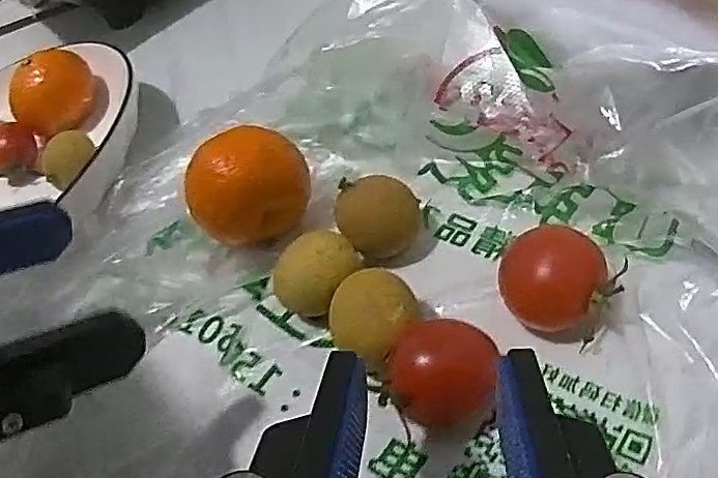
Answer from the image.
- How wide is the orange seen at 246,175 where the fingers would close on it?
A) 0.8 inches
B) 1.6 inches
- B
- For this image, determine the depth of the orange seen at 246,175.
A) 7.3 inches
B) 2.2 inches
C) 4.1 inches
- A
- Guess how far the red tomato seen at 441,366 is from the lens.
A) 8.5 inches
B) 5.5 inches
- B
